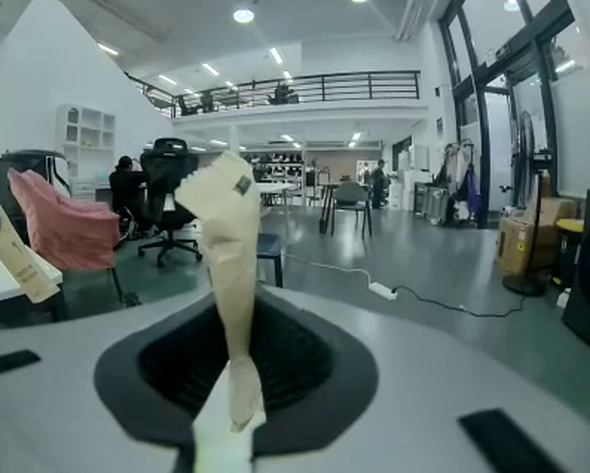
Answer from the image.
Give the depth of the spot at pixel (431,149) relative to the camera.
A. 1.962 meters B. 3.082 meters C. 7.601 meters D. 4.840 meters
D. 4.840 meters
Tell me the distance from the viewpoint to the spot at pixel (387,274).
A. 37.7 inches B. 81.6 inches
B. 81.6 inches
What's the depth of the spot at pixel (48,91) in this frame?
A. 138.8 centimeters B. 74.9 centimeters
A. 138.8 centimeters
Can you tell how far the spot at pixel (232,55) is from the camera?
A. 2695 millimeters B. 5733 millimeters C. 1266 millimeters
B. 5733 millimeters
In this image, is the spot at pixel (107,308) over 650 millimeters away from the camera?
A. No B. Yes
B. Yes
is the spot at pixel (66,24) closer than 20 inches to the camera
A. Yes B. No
B. No
